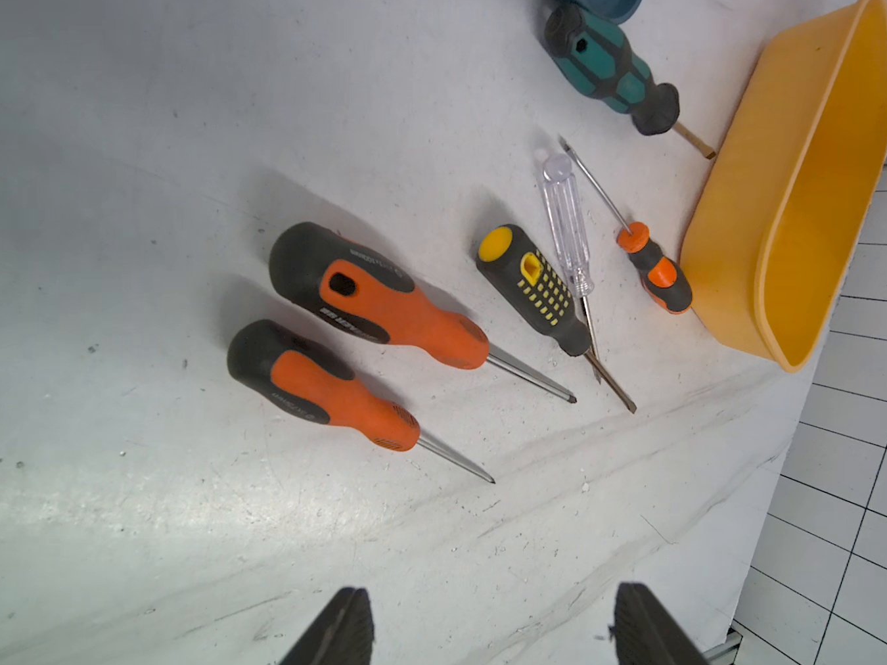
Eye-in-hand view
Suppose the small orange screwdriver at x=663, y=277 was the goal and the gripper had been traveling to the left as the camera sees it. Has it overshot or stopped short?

overshot

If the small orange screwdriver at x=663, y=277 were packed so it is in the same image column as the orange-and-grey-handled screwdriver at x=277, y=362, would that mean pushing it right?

no

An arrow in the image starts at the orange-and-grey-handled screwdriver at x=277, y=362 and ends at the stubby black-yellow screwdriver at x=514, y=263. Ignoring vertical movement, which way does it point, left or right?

right

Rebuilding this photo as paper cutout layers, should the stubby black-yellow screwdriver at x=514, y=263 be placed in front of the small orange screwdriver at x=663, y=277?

yes

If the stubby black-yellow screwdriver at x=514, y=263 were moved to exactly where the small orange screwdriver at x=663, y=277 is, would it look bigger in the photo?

no

